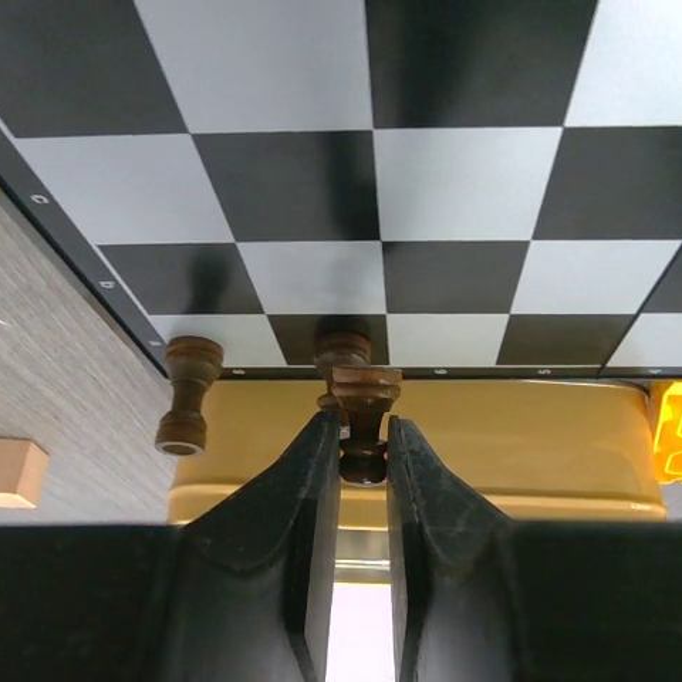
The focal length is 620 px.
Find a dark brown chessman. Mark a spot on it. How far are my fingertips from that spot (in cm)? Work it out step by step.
Where the fingertips would meet: at (357, 419), depth ≈ 14.9 cm
Dark brown chessman: at (192, 354), depth ≈ 17.4 cm
Forward = object depth - fingertip depth = 17.4 - 14.9 = 2.5 cm
Right of the fingertips ≈ -4.7 cm
Down from the fingertips ≈ -1.5 cm
Distance = sqrt(forward^2 + right^2 + down^2) = sqrt(2.5^2 + (-4.7)^2 + (-1.5)^2) = 5.5 cm
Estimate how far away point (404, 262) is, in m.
0.14
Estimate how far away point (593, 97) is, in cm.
9.6
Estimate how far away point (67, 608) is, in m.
0.03
